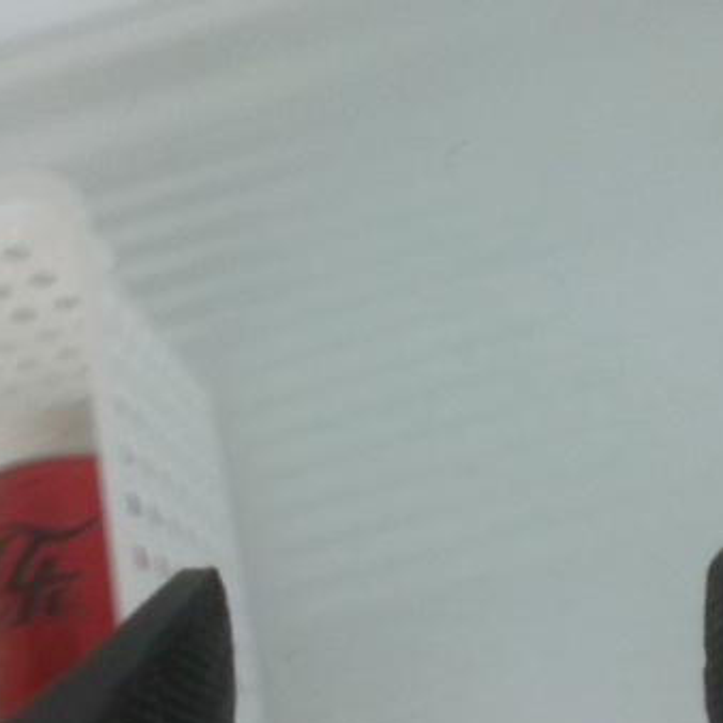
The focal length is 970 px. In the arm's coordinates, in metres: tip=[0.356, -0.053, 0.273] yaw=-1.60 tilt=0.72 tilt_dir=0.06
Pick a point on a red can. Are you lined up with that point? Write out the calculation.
Red can: pixel (43, 582)
Spot straight below the gripper: (522, 704)
Offset right in the image ≈ -0.153 m
Offset up in the image ≈ 0.041 m
Image right, in the arm's axes = (cos(yaw), sin(yaw)) = (cos(-1.60), sin(-1.60)) = (-0.029, -1.000)
Image up, in the arm's axes = (-sin(yaw), cos(yaw)) = (1.000, -0.029)
Move = offset right × image right + offset up × image up = -0.153 × (-0.029, -1.000) + 0.041 × (1.000, -0.029) = (0.045, 0.152) m
Target = tip + move = (0.356, -0.053) + (0.045, 0.152) = (0.401, 0.099) m
Length of the move = √(0.045² + 0.152²) = 0.159 m
Lined up (within 0.02 m)? 0.159 ≥ 0.02, so no
